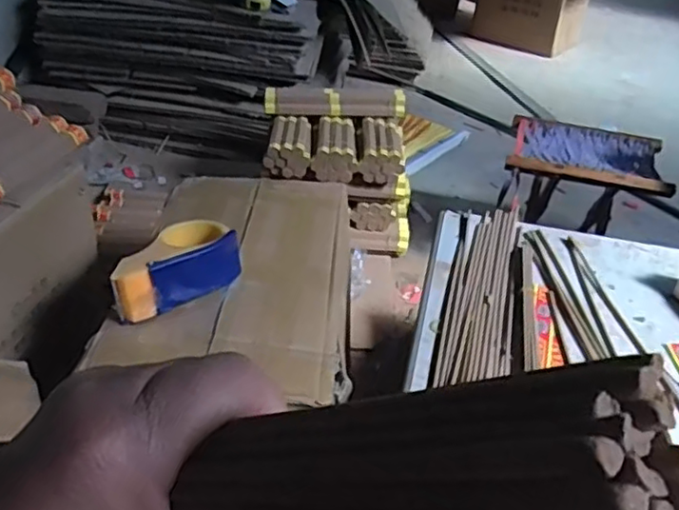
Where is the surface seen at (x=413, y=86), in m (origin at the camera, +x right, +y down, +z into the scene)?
(0.268, -0.614, 2.315)

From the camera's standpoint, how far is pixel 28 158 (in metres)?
0.83

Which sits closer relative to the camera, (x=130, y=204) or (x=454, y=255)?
(x=454, y=255)

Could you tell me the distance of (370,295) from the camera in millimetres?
1316

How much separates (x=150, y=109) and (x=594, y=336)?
1405mm

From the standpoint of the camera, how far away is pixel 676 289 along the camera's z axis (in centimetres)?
71.4

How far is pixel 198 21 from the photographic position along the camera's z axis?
1.58m

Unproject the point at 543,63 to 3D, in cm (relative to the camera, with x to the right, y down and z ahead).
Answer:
(83.9, -78.8, 262.0)

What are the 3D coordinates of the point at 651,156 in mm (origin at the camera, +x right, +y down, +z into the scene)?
(664, -209, 1354)

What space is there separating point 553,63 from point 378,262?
1.59m

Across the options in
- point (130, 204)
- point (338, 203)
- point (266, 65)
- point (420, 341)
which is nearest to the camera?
point (420, 341)

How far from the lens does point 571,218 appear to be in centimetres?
176.8

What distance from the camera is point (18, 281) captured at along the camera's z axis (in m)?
0.81

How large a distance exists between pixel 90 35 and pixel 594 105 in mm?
1661

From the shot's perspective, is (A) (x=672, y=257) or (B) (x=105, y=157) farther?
(B) (x=105, y=157)

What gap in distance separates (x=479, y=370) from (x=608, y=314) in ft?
0.60

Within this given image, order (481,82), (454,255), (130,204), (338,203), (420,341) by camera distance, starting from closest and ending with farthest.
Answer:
(420,341)
(454,255)
(338,203)
(130,204)
(481,82)

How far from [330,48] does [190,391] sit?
2.04 metres

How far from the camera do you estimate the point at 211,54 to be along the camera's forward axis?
5.319ft

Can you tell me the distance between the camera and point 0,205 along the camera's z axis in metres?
0.76

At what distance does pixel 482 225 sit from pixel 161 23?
3.680 ft

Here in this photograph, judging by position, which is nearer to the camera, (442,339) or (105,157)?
(442,339)

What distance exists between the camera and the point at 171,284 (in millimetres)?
690
